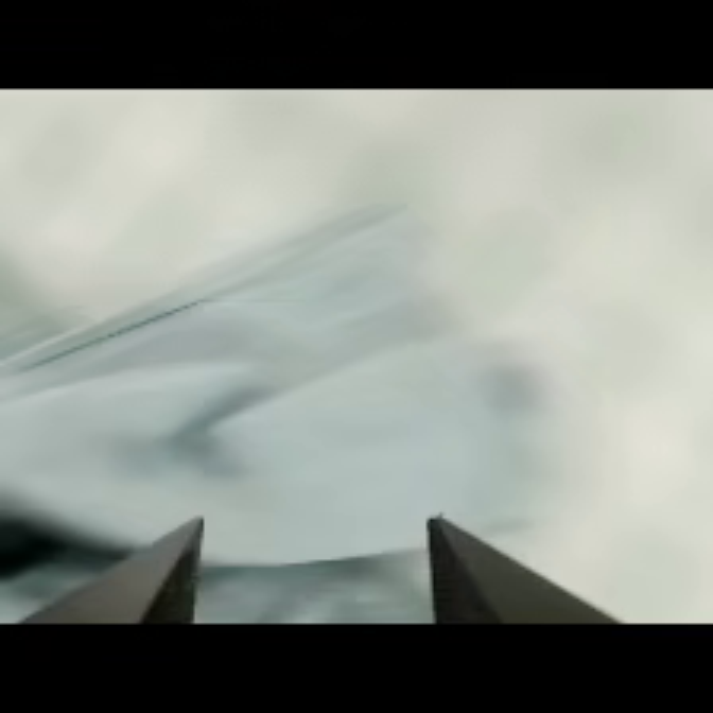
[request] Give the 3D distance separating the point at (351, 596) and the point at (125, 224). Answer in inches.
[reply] 8.7 in
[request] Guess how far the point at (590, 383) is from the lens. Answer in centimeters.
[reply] 34.8 cm
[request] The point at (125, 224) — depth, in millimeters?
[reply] 382 mm
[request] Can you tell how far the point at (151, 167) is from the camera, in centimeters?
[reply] 38.5 cm
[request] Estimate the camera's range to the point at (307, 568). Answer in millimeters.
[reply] 345 mm
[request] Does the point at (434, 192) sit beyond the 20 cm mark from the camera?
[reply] Yes
